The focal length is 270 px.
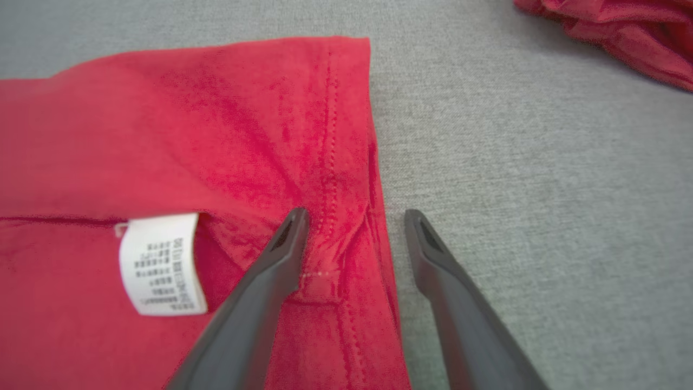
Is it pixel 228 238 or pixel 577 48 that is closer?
pixel 228 238

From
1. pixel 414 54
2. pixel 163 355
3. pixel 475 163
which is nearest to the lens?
pixel 163 355

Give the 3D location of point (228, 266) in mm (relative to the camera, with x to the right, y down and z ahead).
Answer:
(-41, 25, 91)

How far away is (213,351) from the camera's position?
0.185ft

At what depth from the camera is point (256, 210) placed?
98 mm

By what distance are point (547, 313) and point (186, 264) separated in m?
0.114

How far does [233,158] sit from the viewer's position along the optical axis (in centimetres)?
10.4

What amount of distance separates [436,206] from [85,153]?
0.133m

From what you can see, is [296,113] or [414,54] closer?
[296,113]

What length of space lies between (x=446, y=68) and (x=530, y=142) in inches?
2.16

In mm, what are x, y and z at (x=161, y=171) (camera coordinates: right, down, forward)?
(-68, -8, 96)

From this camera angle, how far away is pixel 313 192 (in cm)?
9.7

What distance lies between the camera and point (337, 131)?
10.0 cm

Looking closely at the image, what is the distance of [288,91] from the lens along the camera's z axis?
0.343 ft

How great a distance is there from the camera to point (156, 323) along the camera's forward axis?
84 mm

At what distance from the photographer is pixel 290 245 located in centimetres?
8.3

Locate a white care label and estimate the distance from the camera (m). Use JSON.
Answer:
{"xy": [160, 265], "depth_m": 0.077}

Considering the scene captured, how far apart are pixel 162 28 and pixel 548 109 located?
8.64 inches
